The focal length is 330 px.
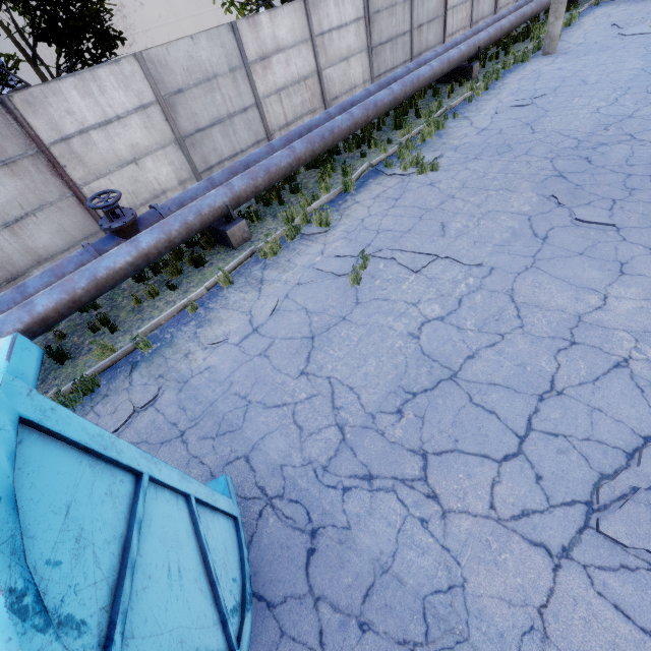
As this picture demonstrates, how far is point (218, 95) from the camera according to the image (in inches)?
358

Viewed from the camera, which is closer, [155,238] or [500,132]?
[155,238]

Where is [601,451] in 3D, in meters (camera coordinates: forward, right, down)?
(3.24, 2.75, 1.25)

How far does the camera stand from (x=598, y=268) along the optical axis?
4879 millimetres

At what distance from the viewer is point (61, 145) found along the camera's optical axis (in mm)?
7113

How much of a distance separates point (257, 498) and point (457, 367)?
2.91m

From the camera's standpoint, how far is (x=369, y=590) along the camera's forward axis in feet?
9.53

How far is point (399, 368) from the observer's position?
175 inches

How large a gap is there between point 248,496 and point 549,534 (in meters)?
2.99

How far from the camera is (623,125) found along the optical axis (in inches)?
304

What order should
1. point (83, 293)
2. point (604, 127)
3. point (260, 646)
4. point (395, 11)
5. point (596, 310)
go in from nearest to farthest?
point (260, 646) < point (596, 310) < point (83, 293) < point (604, 127) < point (395, 11)

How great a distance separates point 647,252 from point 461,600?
5446mm

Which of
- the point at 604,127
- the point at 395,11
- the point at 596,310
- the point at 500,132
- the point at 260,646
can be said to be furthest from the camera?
the point at 395,11

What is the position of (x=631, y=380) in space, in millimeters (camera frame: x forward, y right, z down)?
(3646, 3424, 621)

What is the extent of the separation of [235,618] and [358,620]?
1036 mm

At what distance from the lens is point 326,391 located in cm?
446

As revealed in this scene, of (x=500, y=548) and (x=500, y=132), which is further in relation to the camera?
(x=500, y=132)

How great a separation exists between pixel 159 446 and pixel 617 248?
7416 mm

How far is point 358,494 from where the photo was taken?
3469 millimetres

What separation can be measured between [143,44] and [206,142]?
70856mm

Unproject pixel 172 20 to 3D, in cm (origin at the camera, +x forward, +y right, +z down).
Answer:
(5716, -2688, -5349)

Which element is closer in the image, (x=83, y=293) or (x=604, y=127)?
(x=83, y=293)

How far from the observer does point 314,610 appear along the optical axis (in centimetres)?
289
